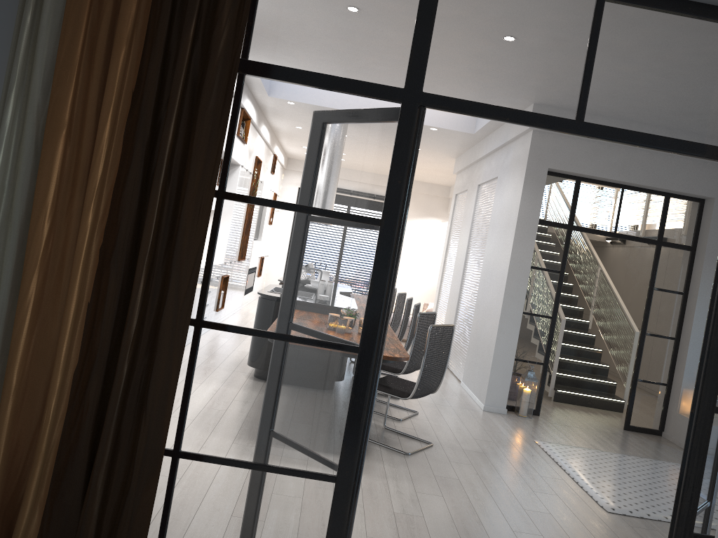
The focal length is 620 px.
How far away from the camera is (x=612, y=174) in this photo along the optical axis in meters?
6.73

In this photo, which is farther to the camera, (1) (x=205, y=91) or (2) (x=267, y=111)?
(2) (x=267, y=111)

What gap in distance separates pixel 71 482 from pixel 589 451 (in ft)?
15.9

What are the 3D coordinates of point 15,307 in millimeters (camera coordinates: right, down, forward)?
(-1190, 189, 2155)

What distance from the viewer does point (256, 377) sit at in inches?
96.7

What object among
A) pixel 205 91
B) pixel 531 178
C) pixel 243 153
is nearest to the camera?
pixel 205 91

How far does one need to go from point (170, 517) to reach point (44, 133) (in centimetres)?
152

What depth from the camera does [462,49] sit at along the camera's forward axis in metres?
2.47

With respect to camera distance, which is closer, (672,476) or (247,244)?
(247,244)

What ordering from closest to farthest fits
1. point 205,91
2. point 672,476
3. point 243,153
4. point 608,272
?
point 205,91
point 243,153
point 672,476
point 608,272

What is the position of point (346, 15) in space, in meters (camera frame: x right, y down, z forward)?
(-0.05, -0.94, 2.45)

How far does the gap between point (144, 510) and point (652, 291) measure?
6.35 meters

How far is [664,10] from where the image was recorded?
2492mm

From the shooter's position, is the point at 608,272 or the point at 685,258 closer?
the point at 685,258

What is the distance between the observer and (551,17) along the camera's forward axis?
2480 millimetres

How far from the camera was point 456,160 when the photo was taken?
430 inches

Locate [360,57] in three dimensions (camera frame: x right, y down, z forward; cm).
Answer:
(1, -77, 245)

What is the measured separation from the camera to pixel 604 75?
8.17 ft

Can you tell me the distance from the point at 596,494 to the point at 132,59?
4242 mm

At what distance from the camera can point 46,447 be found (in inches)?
81.1

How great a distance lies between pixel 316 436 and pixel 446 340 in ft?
8.91

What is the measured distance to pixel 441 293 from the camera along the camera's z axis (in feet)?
34.7

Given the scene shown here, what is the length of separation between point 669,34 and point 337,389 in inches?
76.7
